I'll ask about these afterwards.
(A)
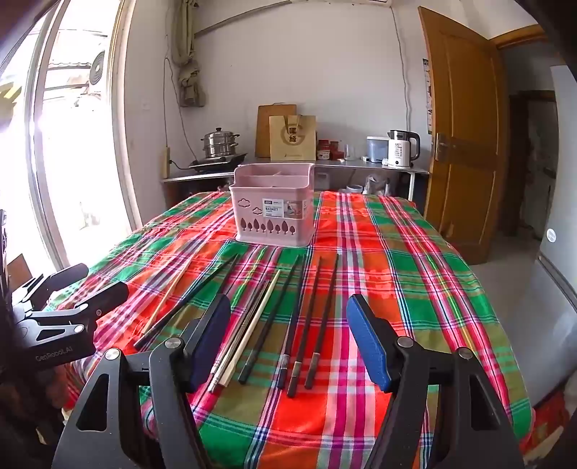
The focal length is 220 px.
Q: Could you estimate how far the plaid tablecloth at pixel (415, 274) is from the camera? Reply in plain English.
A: Roughly 11.9in.
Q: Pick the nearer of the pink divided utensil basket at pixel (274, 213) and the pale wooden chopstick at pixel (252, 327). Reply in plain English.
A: the pale wooden chopstick
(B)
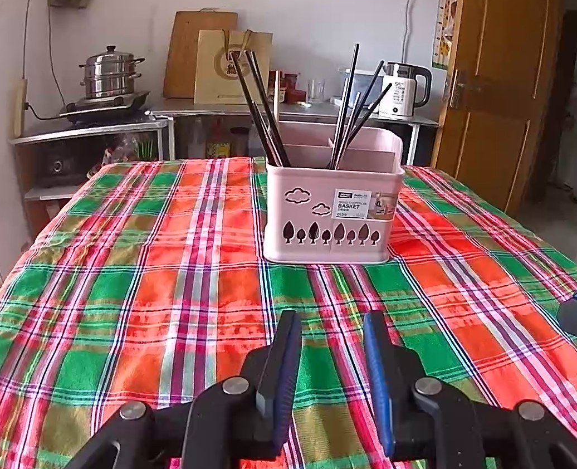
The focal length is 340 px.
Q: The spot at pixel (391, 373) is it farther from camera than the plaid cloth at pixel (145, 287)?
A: No.
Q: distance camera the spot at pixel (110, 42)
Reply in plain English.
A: It's roughly 52.8in from the lens.
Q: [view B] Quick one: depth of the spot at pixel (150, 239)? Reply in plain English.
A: 15.8in, roughly.
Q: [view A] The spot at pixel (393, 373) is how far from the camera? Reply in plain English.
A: I'd estimate 2.4in.
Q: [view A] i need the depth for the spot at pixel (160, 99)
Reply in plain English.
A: It's 47.3in away.
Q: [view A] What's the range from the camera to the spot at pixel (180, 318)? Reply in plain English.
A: About 9.8in from the camera.
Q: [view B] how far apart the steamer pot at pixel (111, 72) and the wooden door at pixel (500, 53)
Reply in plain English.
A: ~68.4in
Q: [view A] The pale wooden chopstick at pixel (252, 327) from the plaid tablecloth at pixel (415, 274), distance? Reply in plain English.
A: They're about 9.9in apart.
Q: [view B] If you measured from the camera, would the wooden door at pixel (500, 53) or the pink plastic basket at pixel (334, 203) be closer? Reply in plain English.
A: I'd say the pink plastic basket.
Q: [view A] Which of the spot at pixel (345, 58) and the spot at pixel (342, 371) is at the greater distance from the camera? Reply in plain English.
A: The spot at pixel (345, 58) is further.
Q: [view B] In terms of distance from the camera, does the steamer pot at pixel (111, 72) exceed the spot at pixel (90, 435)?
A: Yes.
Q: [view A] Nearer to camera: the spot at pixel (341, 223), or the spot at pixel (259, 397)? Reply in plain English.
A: Going with the spot at pixel (259, 397).
